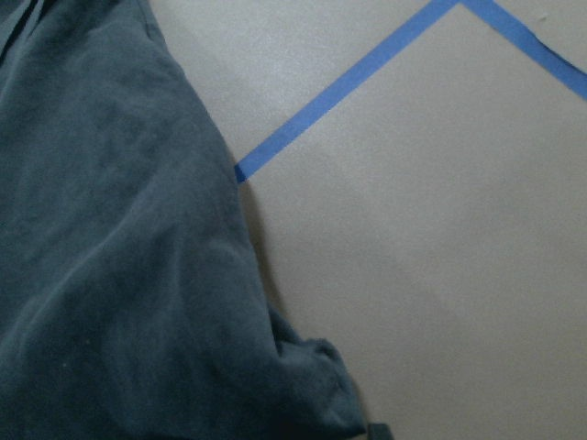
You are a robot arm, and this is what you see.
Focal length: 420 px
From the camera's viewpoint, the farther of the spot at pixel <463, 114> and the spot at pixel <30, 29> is the spot at pixel <30, 29>.
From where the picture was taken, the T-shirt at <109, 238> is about 18 centimeters away.
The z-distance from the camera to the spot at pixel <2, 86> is 24 centimeters.
